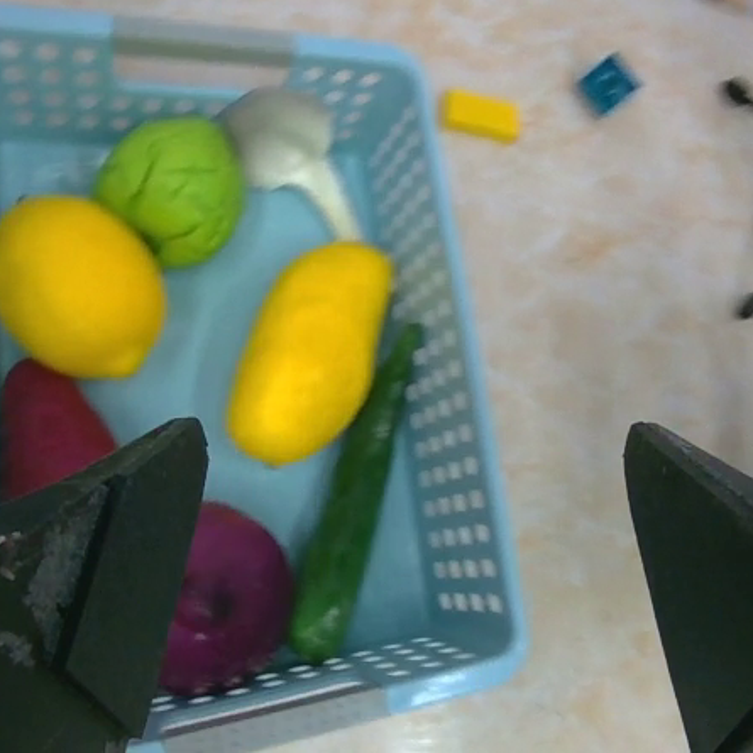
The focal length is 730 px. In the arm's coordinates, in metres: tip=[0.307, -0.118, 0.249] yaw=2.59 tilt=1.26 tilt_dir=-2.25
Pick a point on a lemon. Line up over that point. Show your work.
Lemon: pixel (71, 269)
Going straight down, the gripper lands at: (253, 536)
Offset right in the picture ≈ -0.085 m
Offset up in the picture ≈ 0.099 m
Picture right, in the arm's axes = (cos(yaw), sin(yaw)) = (cos(2.59), sin(2.59)) = (-0.852, 0.524)
Picture up, in the arm's axes = (-sin(yaw), cos(yaw)) = (-0.524, -0.852)
Move = offset right · picture right + offset up · picture up = -0.085 · (-0.852, 0.524) + 0.099 · (-0.524, -0.852) = (0.021, -0.129) m
Target = tip + move = (0.307, -0.118) + (0.021, -0.129) = (0.328, -0.247) m
Distance to move = √(0.021² + (-0.129)²) = 0.131 m
Lined up already (within 0.02 m)? 0.131 ≥ 0.02, so no
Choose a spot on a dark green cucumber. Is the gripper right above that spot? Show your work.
Dark green cucumber: pixel (340, 545)
Going straight down, the gripper lands at: (253, 536)
Offset right in the picture ≈ 0.045 m
Offset up in the picture ≈ -0.001 m
Picture right, in the arm's axes = (cos(yaw), sin(yaw)) = (cos(2.59), sin(2.59)) = (-0.852, 0.524)
Picture up, in the arm's axes = (-sin(yaw), cos(yaw)) = (-0.524, -0.852)
Move = offset right · picture right + offset up · picture up = 0.045 · (-0.852, 0.524) + (-0.001) · (-0.524, -0.852) = (-0.038, 0.024) m
Target = tip + move = (0.307, -0.118) + (-0.038, 0.024) = (0.269, -0.094) m
Distance to move = √((-0.038)² + 0.024²) = 0.045 m
Lined up (within 0.02 m)? 0.045 ≥ 0.02, so no
